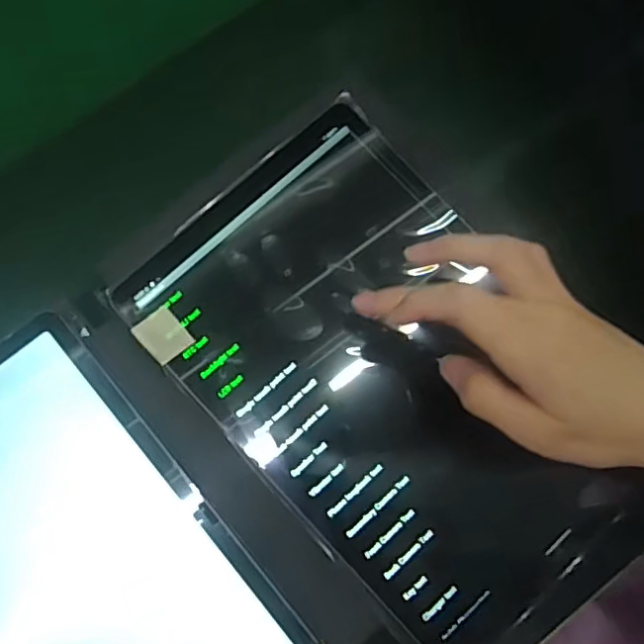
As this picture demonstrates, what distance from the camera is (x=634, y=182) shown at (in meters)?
0.343

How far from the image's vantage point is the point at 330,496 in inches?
11.67

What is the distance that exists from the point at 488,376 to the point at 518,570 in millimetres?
112

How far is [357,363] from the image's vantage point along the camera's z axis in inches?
12.15

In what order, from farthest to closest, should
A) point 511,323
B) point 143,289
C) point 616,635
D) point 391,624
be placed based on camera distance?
point 616,635
point 143,289
point 391,624
point 511,323

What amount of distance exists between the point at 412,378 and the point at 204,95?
0.210 meters

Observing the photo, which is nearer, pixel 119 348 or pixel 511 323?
pixel 511 323

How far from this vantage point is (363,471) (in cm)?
30.1

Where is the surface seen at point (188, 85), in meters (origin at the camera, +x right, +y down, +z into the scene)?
(-0.080, -0.138, 0.374)

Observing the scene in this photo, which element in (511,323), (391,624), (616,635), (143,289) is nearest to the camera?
(511,323)

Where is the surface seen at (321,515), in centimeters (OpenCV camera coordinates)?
(-0.1, 9.6, 29.3)

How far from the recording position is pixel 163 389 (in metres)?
0.302

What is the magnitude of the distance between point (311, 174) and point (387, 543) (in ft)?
0.637

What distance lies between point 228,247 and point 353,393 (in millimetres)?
99

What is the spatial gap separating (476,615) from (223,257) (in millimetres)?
218

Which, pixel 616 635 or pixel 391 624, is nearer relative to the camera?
pixel 391 624

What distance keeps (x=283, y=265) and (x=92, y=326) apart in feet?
0.343

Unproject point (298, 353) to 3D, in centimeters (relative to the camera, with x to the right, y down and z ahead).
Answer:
(-1.3, 1.7, 31.1)

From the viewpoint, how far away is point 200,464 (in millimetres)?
295

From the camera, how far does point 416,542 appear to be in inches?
11.61

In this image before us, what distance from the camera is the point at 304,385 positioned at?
1.011 ft

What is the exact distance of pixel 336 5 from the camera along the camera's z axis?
0.397 m

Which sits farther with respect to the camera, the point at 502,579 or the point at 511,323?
the point at 502,579
